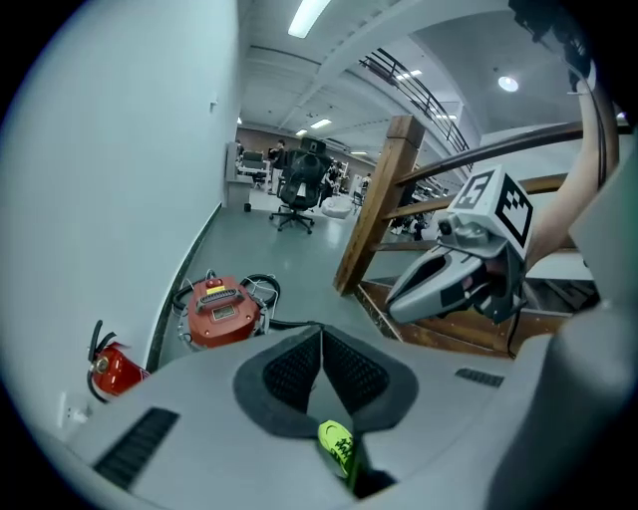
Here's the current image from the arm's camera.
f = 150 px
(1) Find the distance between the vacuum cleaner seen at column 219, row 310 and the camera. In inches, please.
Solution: 14.7 inches.
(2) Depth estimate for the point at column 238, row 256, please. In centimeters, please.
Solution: 128.4 centimeters.
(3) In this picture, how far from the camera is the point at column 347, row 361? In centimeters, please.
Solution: 8.1 centimeters.
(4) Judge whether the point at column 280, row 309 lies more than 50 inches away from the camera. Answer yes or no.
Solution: No.
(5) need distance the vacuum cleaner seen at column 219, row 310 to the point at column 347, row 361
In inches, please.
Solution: 17.0 inches.
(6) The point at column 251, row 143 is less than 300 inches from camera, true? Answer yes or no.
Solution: Yes.
